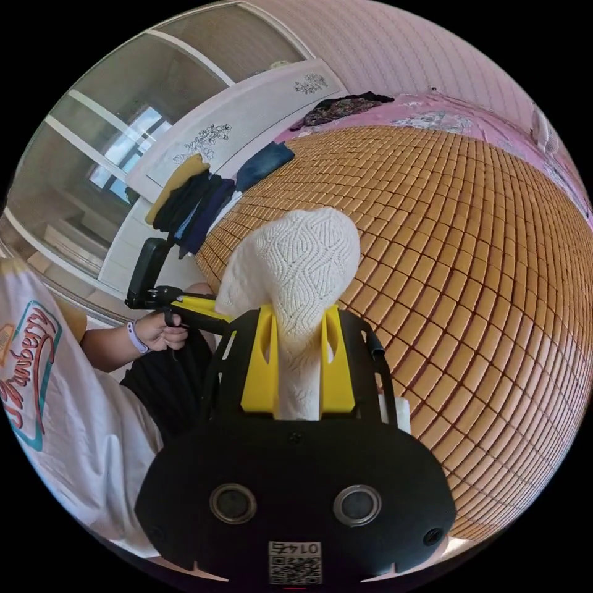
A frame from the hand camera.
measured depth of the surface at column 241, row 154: 78.1 cm
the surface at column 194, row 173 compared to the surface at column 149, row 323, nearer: the surface at column 149, row 323
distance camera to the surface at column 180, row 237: 55.7 cm
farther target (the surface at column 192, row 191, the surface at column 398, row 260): the surface at column 192, row 191
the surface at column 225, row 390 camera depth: 6.3 cm
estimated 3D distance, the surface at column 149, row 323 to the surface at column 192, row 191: 54.3 cm
